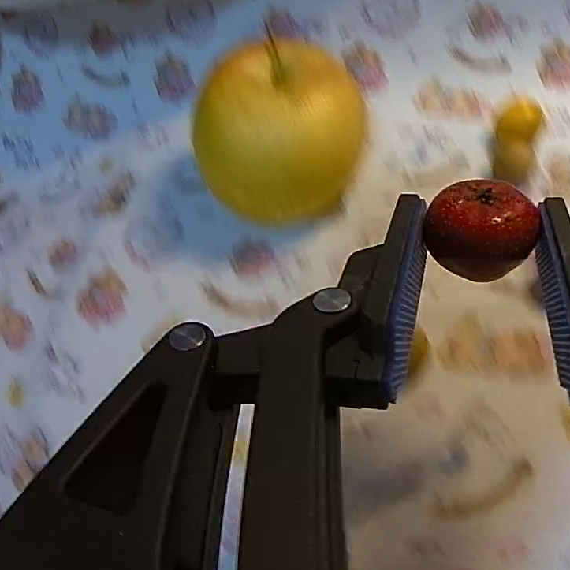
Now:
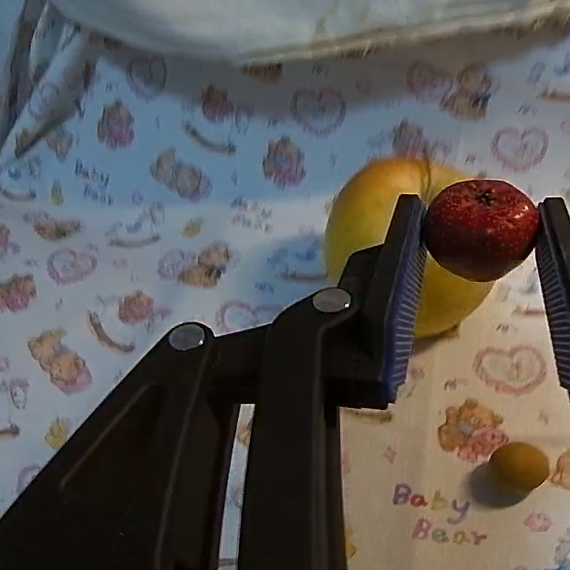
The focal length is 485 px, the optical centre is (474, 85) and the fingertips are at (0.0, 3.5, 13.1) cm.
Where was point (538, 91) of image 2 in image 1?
out of view
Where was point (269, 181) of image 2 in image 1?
[164, 100]
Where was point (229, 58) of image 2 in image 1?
out of view
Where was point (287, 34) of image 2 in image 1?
out of view
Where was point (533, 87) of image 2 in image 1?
out of view
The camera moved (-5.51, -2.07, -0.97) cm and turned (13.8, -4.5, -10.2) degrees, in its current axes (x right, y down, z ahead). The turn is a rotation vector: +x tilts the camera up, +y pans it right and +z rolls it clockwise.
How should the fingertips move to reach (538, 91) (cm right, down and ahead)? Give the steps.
Match in image 1: out of view, so can't triangulate
Depth ≈ 29.4 cm
Right of the camera = (x - centre x) × depth / focal length = (538 - 474) × 29.4 / 485 = 3.9 cm
Down from the camera = (y - centre y) × depth / focal length = (91 - 85) × 29.4 / 485 = 0.4 cm
Offset = (right, down, depth) - fingertips = (3.9, 0.4, 29.4) - (0.0, 3.5, 13.1) = (3.9, -3.1, 16.3) cm
Between the fingers? no
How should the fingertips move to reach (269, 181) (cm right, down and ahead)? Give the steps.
Match in image 1: (164, 100)
Lens distortion: too large to triangulate
Depth ≈ 29.6 cm
Right of the camera ≈ -13.6 cm
Down from the camera ≈ 6.4 cm
Offset = (right, down, depth) - fingertips = (-13.6, 6.4, 29.6) - (0.0, 3.5, 13.1) = (-13.6, 2.9, 16.5) cm
Between the fingers? no
